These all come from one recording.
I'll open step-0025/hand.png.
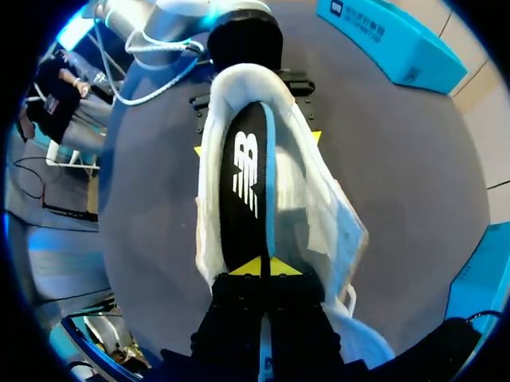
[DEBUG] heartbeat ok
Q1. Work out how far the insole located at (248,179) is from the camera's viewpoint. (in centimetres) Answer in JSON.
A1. {"value_cm": 10.6}

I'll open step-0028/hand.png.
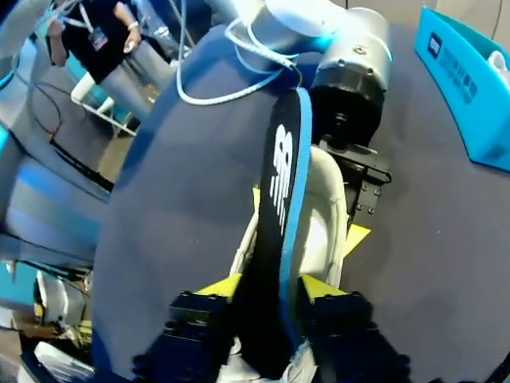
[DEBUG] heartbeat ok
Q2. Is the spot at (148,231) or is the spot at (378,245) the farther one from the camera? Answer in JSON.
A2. {"value": "spot at (148,231)"}

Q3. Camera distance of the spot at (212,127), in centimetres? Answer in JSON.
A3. {"value_cm": 33.1}

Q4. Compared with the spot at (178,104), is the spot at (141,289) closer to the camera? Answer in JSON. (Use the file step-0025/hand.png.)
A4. {"value": true}

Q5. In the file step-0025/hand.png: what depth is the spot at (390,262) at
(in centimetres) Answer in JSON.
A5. {"value_cm": 16.0}

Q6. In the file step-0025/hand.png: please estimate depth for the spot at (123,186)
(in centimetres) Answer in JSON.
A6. {"value_cm": 21.1}

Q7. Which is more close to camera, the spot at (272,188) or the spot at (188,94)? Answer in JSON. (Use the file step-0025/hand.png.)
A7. {"value": "spot at (272,188)"}

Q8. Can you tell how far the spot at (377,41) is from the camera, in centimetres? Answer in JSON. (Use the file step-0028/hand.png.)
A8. {"value_cm": 18.2}

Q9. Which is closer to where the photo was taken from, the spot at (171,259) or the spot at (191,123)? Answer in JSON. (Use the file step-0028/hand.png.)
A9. {"value": "spot at (171,259)"}

